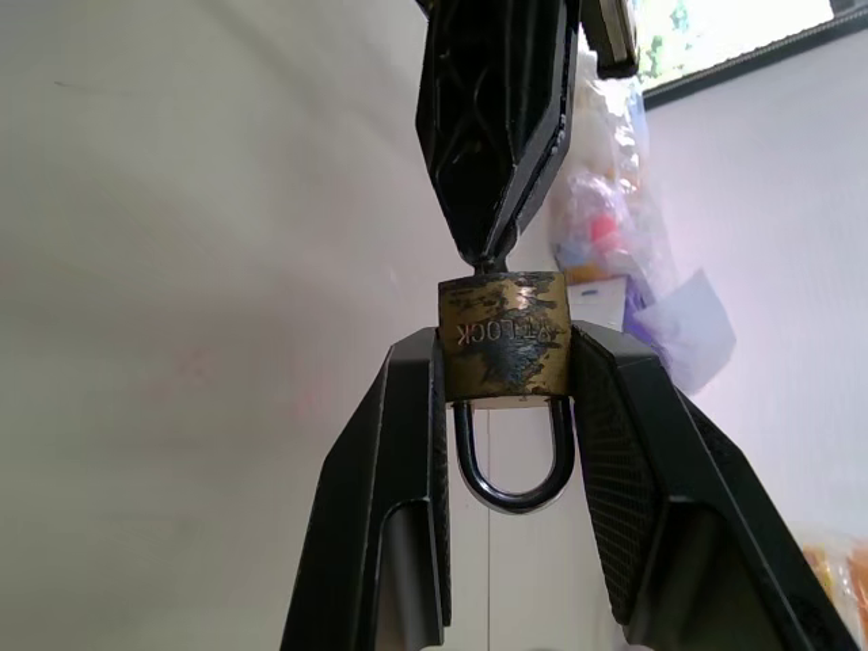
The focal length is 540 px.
<question>In this picture, how far from the camera is the small brass padlock at pixel [501, 350] in millimeters?</question>
<answer>Its depth is about 91mm.</answer>
<question>I need the width of the small brass padlock at pixel [501, 350]. Give it in millimeters.</question>
<answer>Close to 23mm.</answer>
